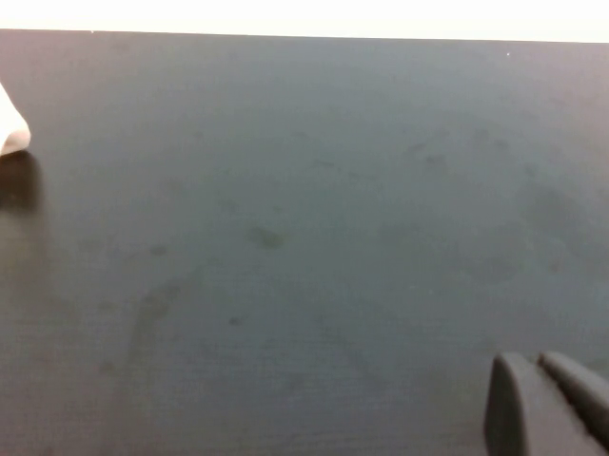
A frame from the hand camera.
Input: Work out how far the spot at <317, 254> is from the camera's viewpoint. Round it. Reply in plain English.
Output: Along the camera's viewing axis, the spot at <317, 254> is 30 cm out.
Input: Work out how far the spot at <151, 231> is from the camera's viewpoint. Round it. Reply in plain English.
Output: Along the camera's viewing axis, the spot at <151, 231> is 31 cm out.
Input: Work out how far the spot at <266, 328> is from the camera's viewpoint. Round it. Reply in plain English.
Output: Along the camera's viewing axis, the spot at <266, 328> is 27 cm out.
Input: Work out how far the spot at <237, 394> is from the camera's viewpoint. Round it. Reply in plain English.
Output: Along the camera's viewing axis, the spot at <237, 394> is 24 cm out.
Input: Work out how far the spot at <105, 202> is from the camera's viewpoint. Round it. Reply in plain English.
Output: Along the camera's viewing axis, the spot at <105, 202> is 32 cm out.
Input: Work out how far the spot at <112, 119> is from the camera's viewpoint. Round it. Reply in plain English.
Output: Along the camera's viewing axis, the spot at <112, 119> is 38 cm out.
